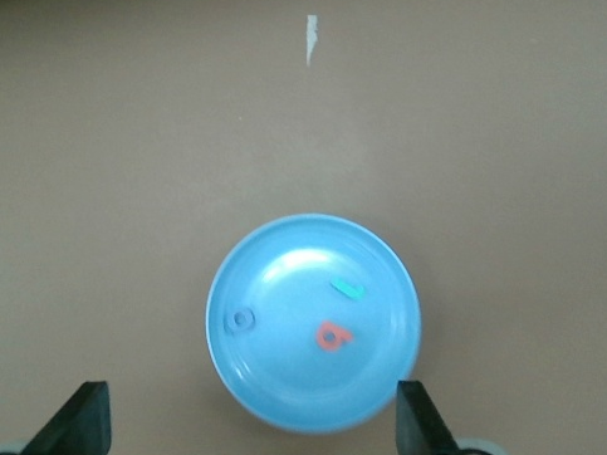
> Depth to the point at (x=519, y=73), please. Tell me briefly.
Estimated at 0.495 metres.
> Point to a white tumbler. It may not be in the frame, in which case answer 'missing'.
missing
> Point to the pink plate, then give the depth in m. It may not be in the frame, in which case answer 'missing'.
missing
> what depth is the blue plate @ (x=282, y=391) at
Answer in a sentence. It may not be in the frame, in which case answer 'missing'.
I'd estimate 0.460 metres.
